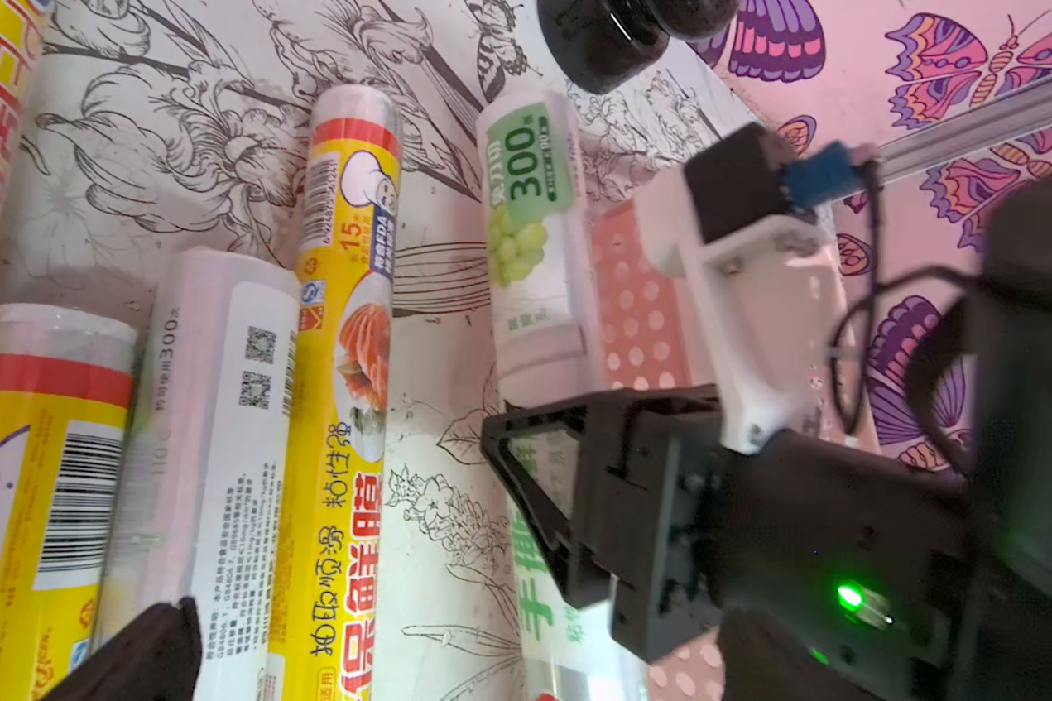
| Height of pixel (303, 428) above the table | 31 mm |
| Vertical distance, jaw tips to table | 136 mm |
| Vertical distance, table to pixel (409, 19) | 0 mm |
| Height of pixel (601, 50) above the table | 29 mm |
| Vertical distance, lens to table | 220 mm |
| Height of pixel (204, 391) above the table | 45 mm |
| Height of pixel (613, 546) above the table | 112 mm |
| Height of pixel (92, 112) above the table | 0 mm |
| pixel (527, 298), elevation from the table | 66 mm |
